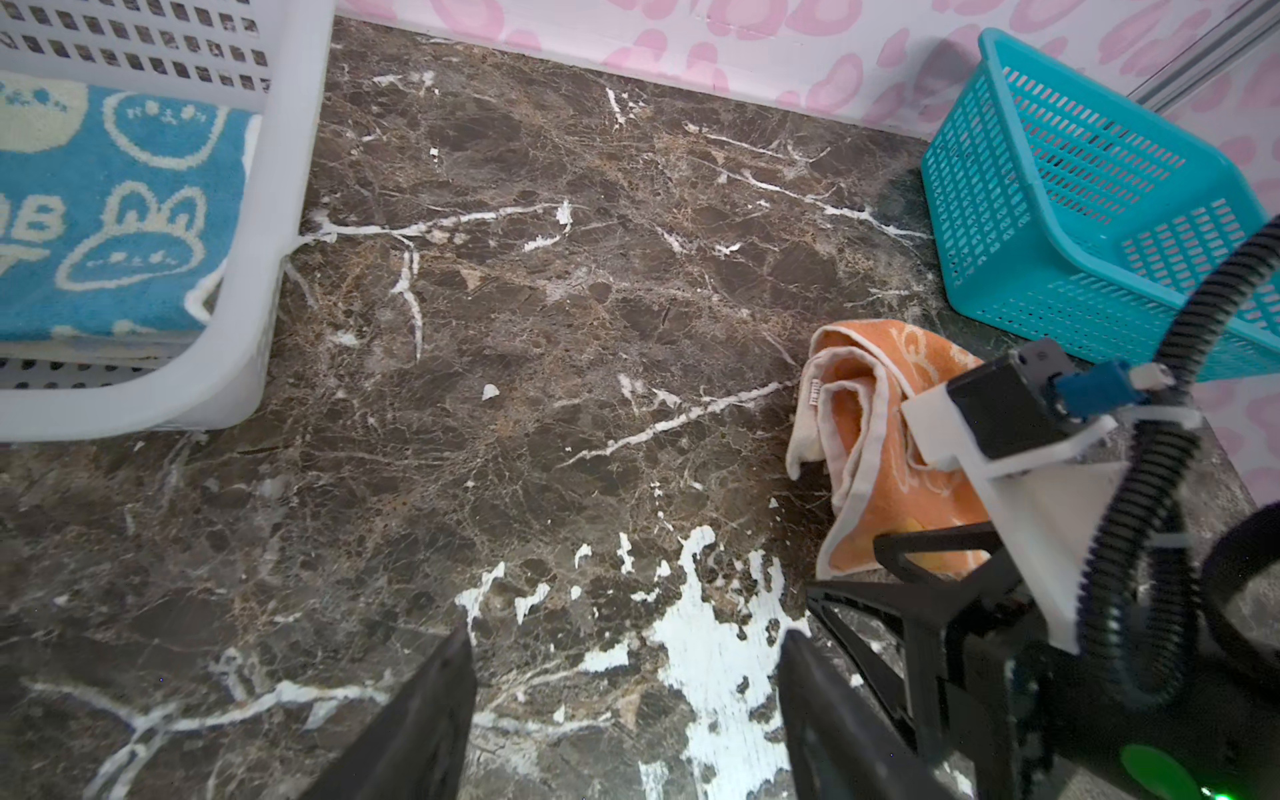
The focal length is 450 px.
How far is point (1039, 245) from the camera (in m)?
0.325
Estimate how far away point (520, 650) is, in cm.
22.0
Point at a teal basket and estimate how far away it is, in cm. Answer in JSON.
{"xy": [1087, 209], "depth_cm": 52.3}
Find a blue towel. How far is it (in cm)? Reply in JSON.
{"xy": [122, 168], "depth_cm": 20.0}
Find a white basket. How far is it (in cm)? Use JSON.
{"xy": [211, 51], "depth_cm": 24.9}
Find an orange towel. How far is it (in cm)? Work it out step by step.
Pixel: (877, 362)
Endpoints: (878, 320), (890, 533)
Span in pixels = √((890 − 878)² + (533 − 320)²) = 213 px
Physical span ≈ 12.5 cm
Depth = focal length × physical span / span in pixels = 450 × 12.5 / 213 = 26.4 cm
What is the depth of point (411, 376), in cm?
25.3
